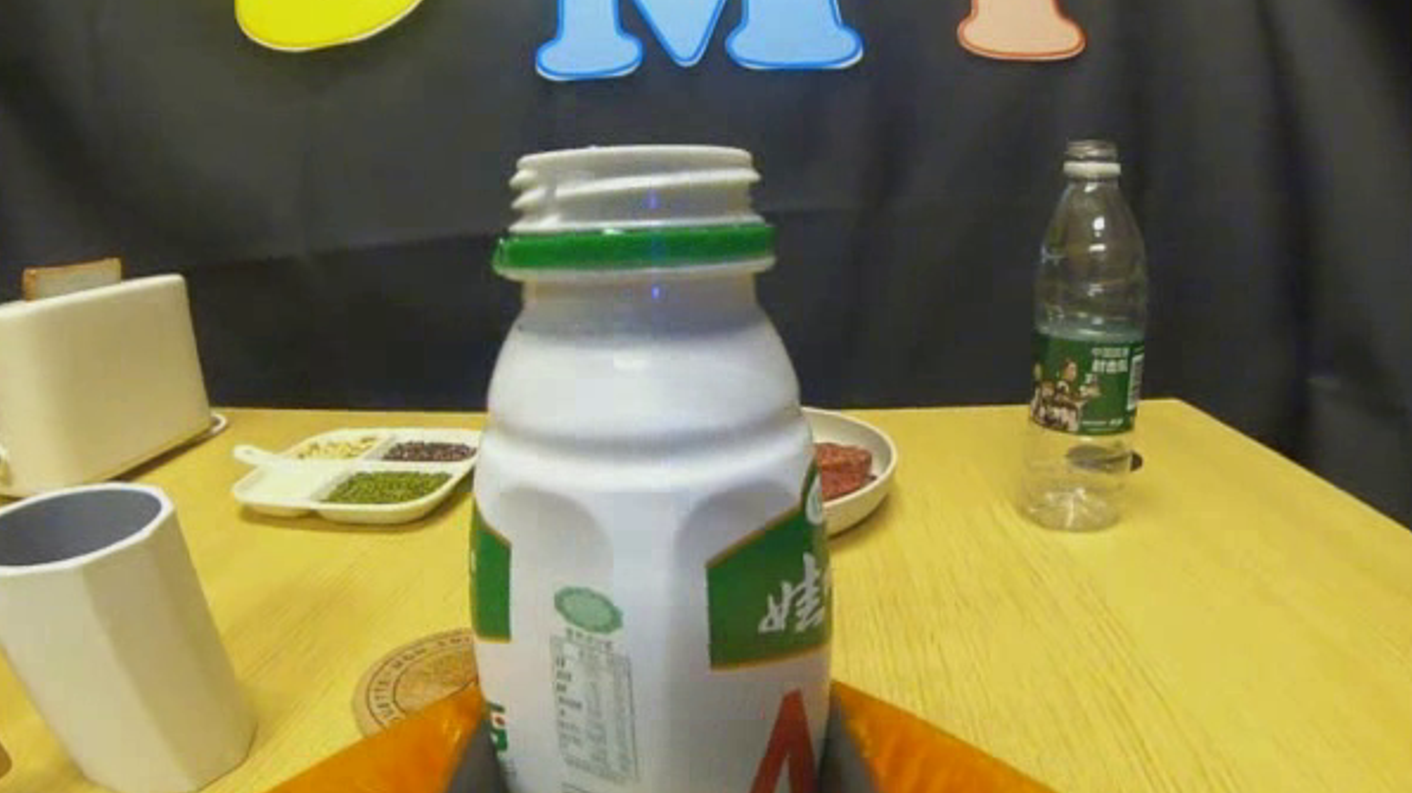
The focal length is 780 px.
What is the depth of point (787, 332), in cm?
85.4
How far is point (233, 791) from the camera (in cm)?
19.5
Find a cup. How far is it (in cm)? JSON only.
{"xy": [98, 642], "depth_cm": 16.8}
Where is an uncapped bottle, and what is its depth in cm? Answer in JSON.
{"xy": [652, 552], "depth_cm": 9.4}
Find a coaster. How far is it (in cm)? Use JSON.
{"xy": [415, 678], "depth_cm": 27.8}
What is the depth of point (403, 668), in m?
0.286
